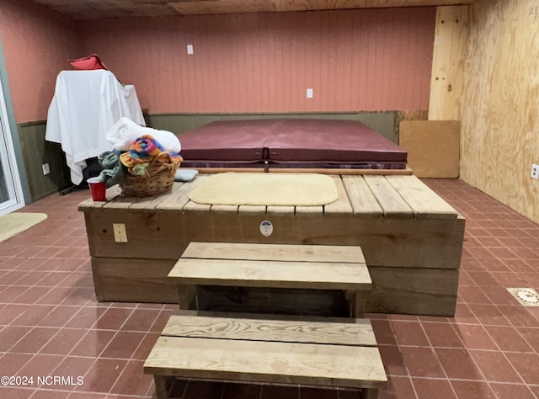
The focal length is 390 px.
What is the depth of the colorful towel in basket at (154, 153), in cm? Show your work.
Edges: (123, 166), (178, 153)
Real span ≈ 27.1 cm
Span in pixels = sqrt((178 - 123)^2 + (166 - 153)^2) = 57 px
Depth = focal length * real span / span in pixels = 390 * 27.1 / 57 = 185.4 cm
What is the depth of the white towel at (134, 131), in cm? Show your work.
Edges: (106, 135), (178, 138)
Real span ≈ 37.3 cm
Span in pixels = sqrt((178 - 106)^2 + (138 - 135)^2) = 72 px
Depth = focal length * real span / span in pixels = 390 * 37.3 / 72 = 202.0 cm
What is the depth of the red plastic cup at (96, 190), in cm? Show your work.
Edges: (96, 176), (96, 201)
Real span ≈ 12.8 cm
Span in pixels = 201 - 176 = 25 px
Depth = focal length * real span / span in pixels = 390 * 12.8 / 25 = 199.7 cm
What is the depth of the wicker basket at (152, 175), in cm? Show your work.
Edges: (121, 161), (182, 161)
Real span ≈ 31.6 cm
Span in pixels = 182 - 121 = 61 px
Depth = focal length * real span / span in pixels = 390 * 31.6 / 61 = 202.0 cm
